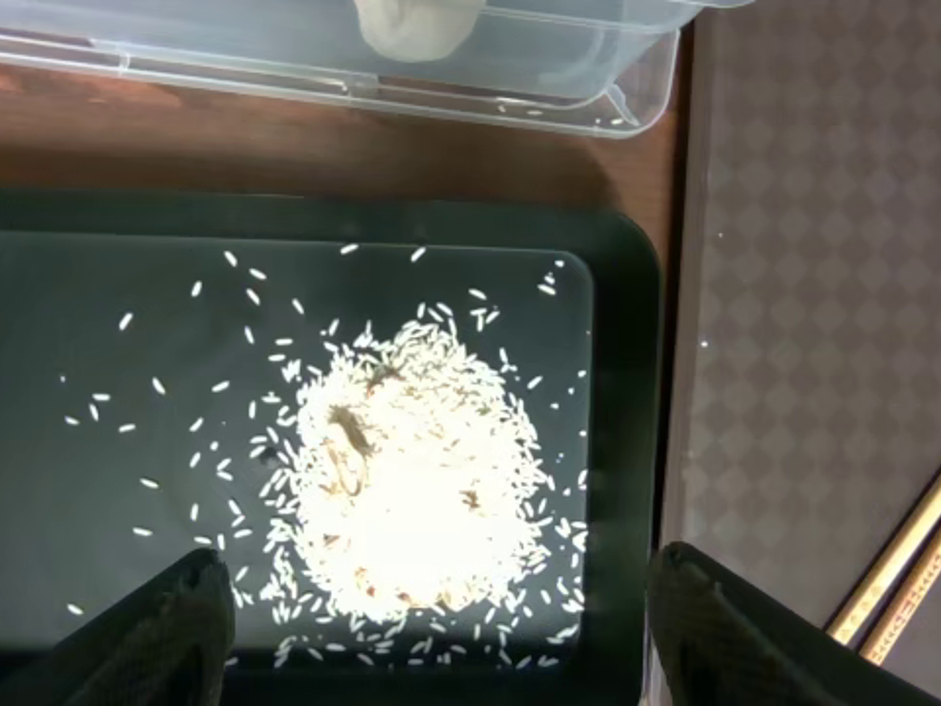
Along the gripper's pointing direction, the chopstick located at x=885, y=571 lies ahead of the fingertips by 12.3 centimeters.
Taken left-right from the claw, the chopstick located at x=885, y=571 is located 18.6 centimeters right.
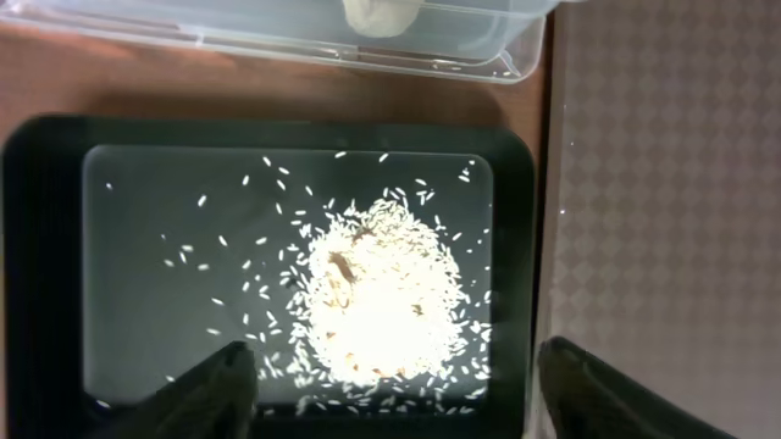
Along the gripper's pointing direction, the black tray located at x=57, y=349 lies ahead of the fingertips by 9.5 centimeters.
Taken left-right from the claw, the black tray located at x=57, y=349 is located 18.9 centimeters left.
